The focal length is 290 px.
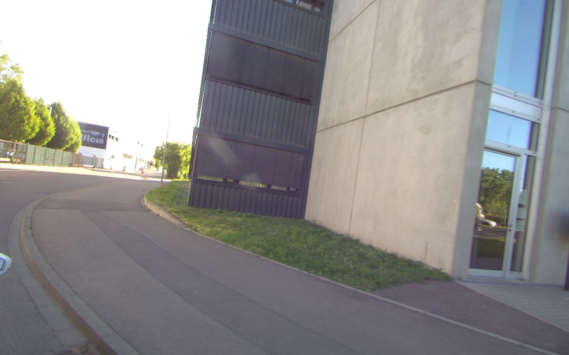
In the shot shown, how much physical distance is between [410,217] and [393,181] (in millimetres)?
1013

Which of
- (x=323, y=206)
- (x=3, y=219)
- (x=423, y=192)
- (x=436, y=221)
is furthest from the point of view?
(x=323, y=206)

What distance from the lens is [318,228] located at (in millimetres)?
9755

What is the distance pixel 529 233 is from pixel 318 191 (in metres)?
6.18

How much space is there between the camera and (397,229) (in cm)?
661

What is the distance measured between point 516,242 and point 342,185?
4.46m

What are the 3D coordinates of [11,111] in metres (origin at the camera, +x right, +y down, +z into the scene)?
(-26.16, -6.78, 27.84)

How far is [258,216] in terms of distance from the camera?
10.2 metres

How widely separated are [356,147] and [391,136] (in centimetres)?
152

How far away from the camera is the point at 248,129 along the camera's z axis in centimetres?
1093

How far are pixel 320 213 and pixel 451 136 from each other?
5.51 metres

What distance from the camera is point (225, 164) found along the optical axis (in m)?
10.6

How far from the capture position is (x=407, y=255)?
20.4 ft

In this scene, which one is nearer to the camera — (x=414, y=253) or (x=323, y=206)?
(x=414, y=253)

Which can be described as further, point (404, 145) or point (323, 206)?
point (323, 206)

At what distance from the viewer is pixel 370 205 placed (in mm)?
7683

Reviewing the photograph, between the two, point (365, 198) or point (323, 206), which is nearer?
point (365, 198)

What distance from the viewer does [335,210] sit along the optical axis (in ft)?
30.9

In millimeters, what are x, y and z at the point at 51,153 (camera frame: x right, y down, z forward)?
(-28428, -3710, 35474)

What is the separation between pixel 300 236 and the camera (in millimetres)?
7447

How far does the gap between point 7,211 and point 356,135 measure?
9.69 meters

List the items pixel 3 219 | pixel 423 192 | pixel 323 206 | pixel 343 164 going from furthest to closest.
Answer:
pixel 323 206 > pixel 343 164 > pixel 3 219 > pixel 423 192

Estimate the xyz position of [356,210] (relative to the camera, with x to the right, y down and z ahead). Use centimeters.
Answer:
(200, 69, 829)
